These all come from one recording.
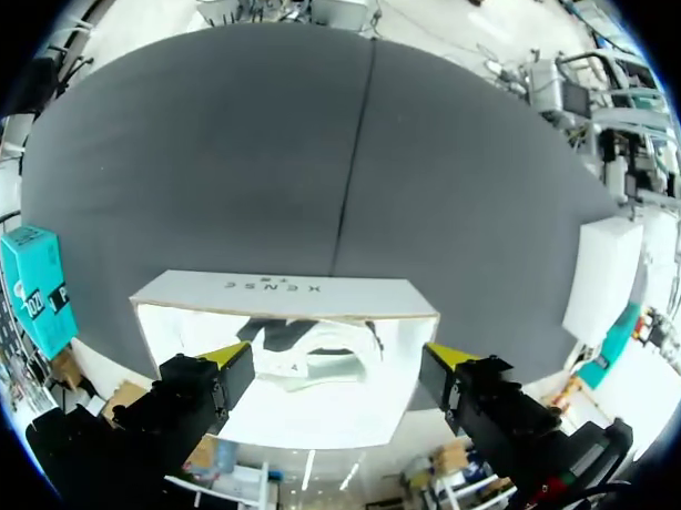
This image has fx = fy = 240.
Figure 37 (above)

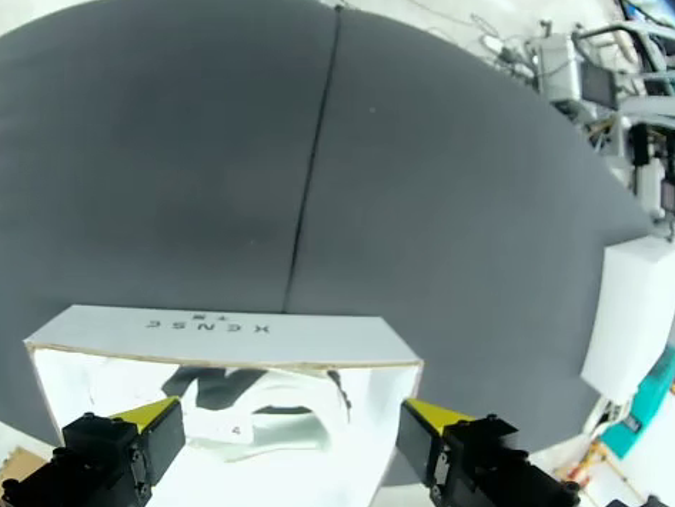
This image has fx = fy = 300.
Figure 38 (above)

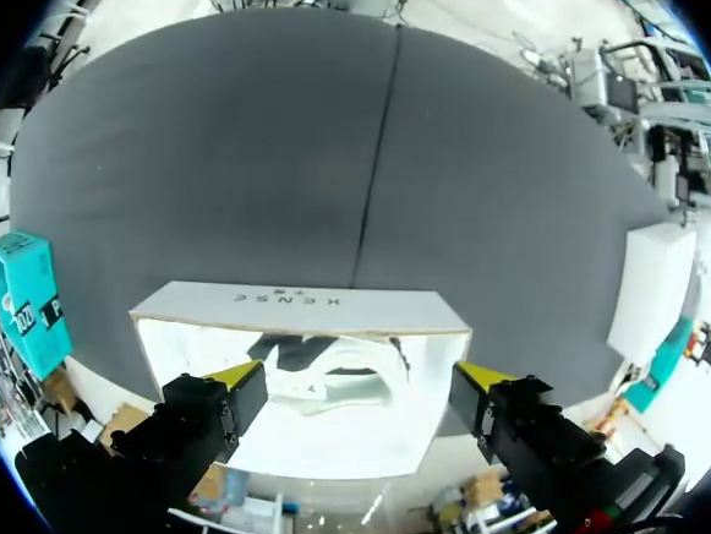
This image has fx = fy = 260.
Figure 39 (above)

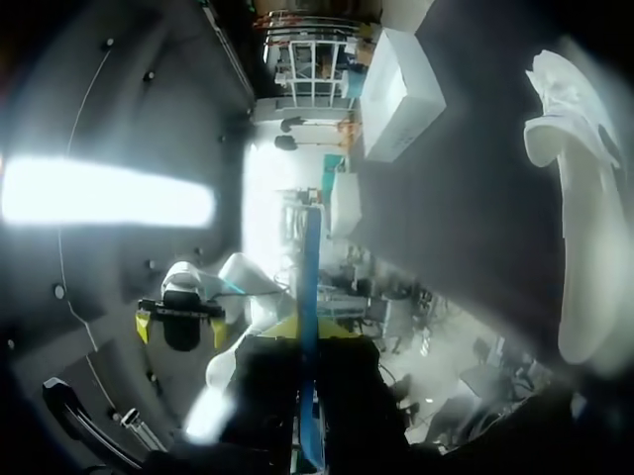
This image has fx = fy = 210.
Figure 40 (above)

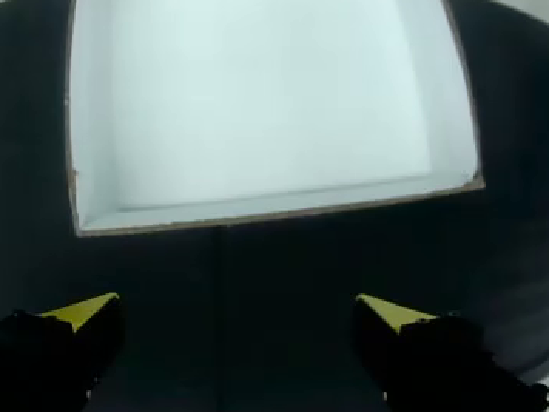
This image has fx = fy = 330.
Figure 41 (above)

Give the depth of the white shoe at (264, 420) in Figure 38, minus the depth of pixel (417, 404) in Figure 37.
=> -15.6 cm.
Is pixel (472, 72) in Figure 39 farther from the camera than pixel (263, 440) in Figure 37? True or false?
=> False.
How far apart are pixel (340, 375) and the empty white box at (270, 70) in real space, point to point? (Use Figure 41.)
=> Roughly 38.6 cm.
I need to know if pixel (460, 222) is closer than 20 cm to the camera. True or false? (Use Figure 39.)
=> False.
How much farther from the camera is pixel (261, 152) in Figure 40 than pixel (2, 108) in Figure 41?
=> 433.7 cm.
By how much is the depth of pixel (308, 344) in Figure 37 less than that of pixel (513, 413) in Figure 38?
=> 19.4 cm.
